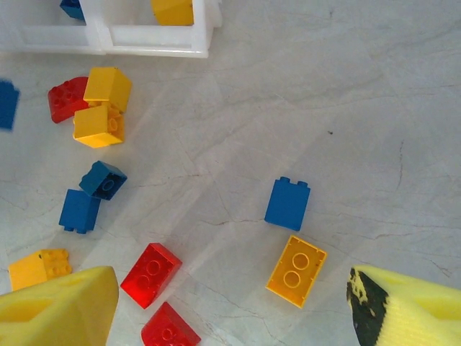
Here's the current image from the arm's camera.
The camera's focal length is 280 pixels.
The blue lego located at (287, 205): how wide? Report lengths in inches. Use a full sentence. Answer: Side to side, the width of the blue lego located at (287, 205) is about 1.2 inches.
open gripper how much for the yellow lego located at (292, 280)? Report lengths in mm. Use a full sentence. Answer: The real-world width of the yellow lego located at (292, 280) is close to 31 millimeters.
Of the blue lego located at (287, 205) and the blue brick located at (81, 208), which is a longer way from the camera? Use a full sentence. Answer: Between the blue lego located at (287, 205) and the blue brick located at (81, 208), the one lying at greater depth is the blue brick.
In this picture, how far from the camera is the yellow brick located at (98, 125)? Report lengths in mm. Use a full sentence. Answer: The z-distance from the camera to the yellow brick located at (98, 125) is 287 millimeters.
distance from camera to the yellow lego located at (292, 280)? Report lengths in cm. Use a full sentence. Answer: The yellow lego located at (292, 280) lies at roughly 22.6 centimeters from the camera.
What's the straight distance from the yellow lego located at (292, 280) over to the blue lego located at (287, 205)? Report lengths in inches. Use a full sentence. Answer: The actual distance between the yellow lego located at (292, 280) and the blue lego located at (287, 205) is close to 2.4 inches.
